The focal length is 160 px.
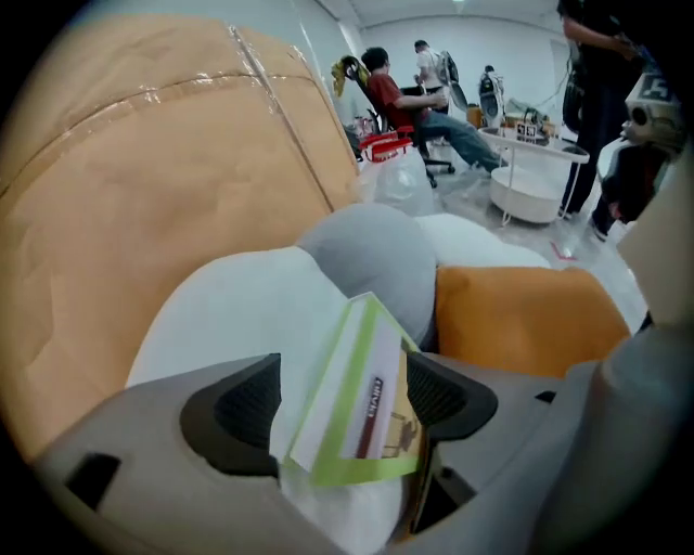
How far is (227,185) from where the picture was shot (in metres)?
0.20

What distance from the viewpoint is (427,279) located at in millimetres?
249

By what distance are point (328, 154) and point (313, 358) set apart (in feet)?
1.83

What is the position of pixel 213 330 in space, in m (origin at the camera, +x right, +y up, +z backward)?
(-0.107, -0.045, -0.107)

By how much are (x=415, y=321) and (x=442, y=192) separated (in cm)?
120.8

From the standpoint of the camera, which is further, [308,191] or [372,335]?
[308,191]

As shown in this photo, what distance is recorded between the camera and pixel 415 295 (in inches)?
9.18

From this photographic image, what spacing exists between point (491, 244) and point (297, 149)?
0.49 m

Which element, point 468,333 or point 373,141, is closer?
point 468,333

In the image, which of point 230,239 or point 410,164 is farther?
point 410,164

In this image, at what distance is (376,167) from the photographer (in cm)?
38.9

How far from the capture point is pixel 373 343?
0.465 ft

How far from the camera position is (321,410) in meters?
0.10

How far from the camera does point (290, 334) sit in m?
0.14

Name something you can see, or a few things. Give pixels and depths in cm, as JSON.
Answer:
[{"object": "book", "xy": [362, 395], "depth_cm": 11.5}]

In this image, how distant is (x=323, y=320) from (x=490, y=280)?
9.69 inches

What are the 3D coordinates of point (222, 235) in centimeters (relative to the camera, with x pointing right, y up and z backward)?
(-17.4, 5.5, -19.6)

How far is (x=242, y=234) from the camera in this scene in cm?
22.5
